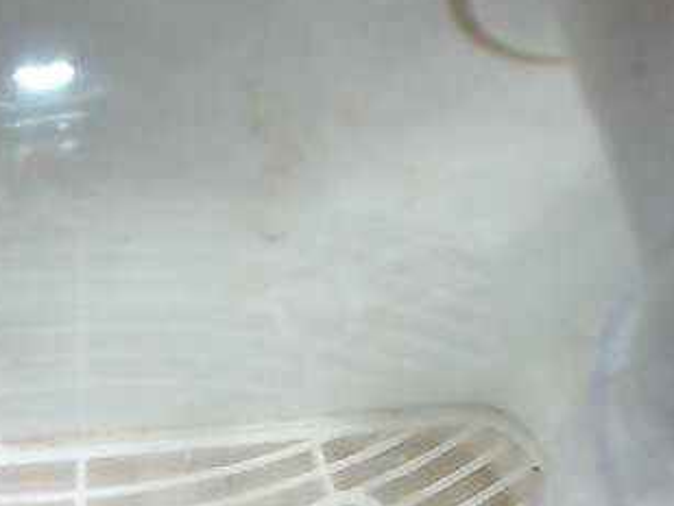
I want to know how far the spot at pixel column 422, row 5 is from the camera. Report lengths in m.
0.098 m
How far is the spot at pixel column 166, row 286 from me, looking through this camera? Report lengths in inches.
6.2 in
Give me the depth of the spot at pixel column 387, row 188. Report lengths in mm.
136 mm
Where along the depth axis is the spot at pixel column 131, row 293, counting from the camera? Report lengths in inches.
6.2 in
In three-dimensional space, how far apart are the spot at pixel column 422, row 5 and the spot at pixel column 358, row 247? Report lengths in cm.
6.0 cm
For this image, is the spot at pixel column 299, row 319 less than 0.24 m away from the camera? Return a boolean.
true
